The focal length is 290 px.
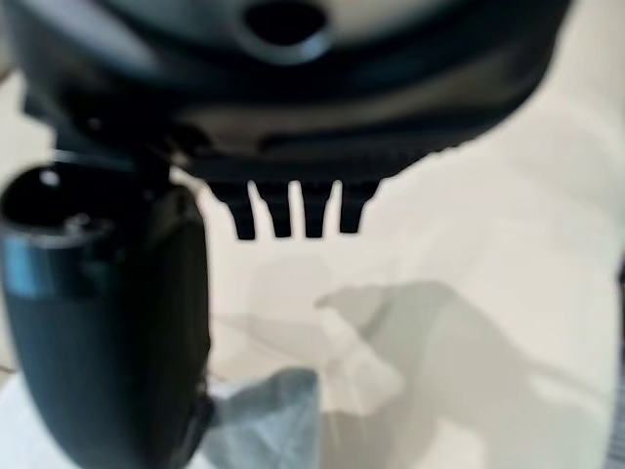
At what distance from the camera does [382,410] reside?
0.215 m

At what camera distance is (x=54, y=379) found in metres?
0.068

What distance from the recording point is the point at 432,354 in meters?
0.218

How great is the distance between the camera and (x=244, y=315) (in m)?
0.306

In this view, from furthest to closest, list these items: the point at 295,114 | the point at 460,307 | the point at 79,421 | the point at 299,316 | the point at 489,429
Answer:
1. the point at 299,316
2. the point at 460,307
3. the point at 489,429
4. the point at 79,421
5. the point at 295,114

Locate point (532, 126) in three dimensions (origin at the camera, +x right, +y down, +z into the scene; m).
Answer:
(0.205, -0.109, 0.268)

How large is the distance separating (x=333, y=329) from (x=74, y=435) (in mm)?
207

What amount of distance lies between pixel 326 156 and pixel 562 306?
0.226m

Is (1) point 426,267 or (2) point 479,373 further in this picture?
(1) point 426,267

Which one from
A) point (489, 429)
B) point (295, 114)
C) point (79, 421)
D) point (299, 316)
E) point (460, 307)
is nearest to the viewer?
point (295, 114)

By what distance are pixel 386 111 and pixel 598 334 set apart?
242 millimetres

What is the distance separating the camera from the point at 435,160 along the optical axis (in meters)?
0.299

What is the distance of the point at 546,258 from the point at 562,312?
0.129ft

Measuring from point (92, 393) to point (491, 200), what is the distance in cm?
28.6

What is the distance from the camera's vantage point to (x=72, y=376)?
0.067m

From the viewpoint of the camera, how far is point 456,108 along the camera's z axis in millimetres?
53

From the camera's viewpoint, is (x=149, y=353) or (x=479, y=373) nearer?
(x=149, y=353)

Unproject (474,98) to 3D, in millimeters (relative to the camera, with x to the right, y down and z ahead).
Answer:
(29, -26, 51)

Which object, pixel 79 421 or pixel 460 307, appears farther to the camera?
pixel 460 307

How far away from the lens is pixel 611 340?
0.191m

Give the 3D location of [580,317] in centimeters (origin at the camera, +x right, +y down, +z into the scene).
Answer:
(18.4, 4.9, 19.7)

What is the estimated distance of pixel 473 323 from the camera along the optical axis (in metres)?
0.215
